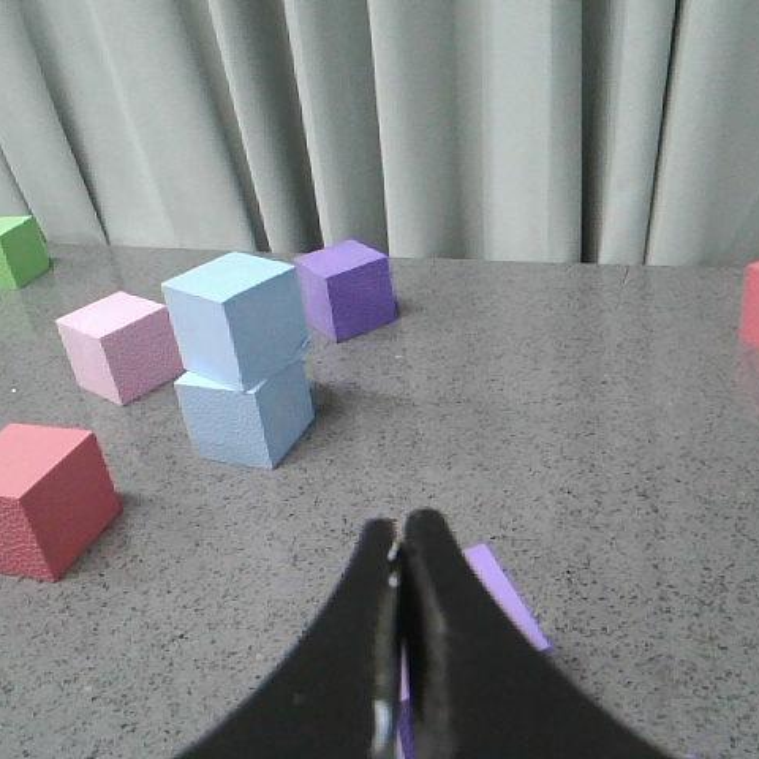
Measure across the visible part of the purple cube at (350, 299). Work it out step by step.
Physical span ≈ 8.1 cm
Edges: (336, 243), (359, 334)
Span in pixels = √((359 - 336)² + (334 - 243)²) = 94 px
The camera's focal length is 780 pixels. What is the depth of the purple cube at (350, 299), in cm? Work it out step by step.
Distance from the camera = focal length · physical span / span in pixels = 780 · 8.1 / 94 = 67.2 cm
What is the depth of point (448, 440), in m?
0.51
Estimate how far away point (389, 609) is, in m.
0.09
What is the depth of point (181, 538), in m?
0.46
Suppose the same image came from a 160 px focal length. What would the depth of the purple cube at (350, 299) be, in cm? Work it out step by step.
Distance from the camera = focal length · physical span / span in pixels = 160 · 8.1 / 94 = 13.8 cm
